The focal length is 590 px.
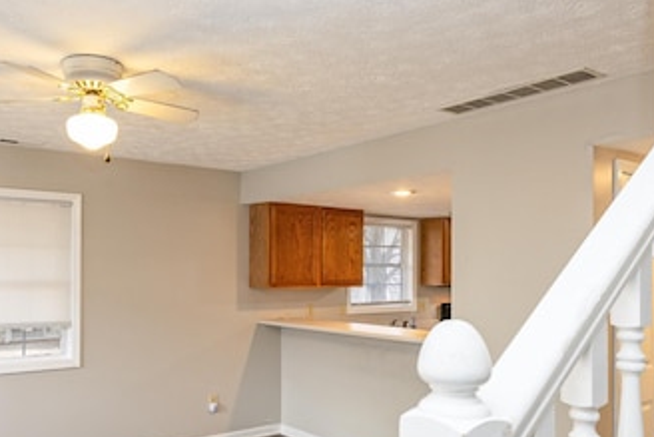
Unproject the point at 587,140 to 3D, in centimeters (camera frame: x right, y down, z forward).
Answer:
(128, -38, 319)

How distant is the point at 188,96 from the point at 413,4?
1.39 meters

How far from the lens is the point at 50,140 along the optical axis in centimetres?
407

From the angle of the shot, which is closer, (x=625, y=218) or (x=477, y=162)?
(x=625, y=218)

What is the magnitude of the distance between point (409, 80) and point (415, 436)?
256 cm

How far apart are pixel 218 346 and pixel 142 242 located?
1.18 m

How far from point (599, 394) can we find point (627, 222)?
0.26 meters

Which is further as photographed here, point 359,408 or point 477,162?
point 359,408

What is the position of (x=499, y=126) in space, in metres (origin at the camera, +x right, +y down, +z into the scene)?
(0.96, -0.51, 3.58)

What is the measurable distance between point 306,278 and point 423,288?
212 centimetres

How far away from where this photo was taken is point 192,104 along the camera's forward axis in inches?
129

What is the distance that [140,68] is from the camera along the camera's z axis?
8.77 feet

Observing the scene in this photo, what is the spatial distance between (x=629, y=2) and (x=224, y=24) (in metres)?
1.44

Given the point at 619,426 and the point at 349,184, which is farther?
the point at 349,184

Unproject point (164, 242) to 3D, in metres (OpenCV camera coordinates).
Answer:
(-1.42, 0.21, 4.96)

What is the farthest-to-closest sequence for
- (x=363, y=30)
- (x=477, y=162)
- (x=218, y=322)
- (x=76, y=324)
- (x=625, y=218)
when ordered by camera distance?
(x=218, y=322)
(x=76, y=324)
(x=477, y=162)
(x=363, y=30)
(x=625, y=218)

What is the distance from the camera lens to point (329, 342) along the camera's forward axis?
207 inches

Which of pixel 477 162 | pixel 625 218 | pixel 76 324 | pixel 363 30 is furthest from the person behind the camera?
pixel 76 324

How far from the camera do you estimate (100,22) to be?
7.16 feet

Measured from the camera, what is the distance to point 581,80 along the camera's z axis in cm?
310

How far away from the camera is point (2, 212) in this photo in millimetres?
4190

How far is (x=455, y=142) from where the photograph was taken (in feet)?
12.5

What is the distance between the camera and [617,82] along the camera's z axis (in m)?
3.09
